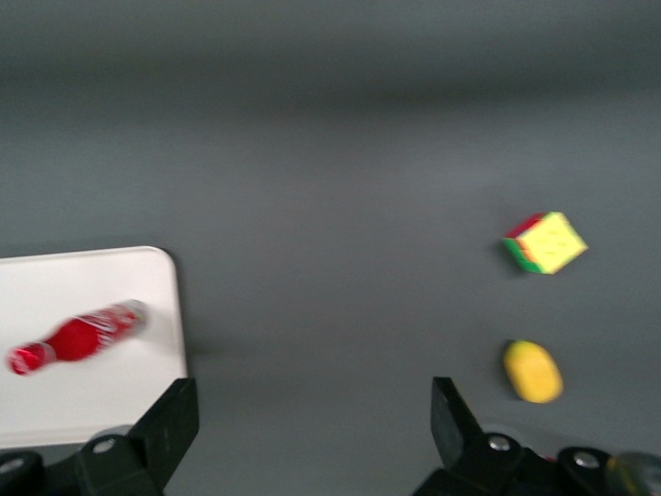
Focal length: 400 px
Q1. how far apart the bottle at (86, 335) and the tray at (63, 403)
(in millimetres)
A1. 215

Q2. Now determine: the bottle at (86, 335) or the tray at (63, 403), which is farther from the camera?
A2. tray

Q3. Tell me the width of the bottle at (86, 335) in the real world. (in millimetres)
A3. 45

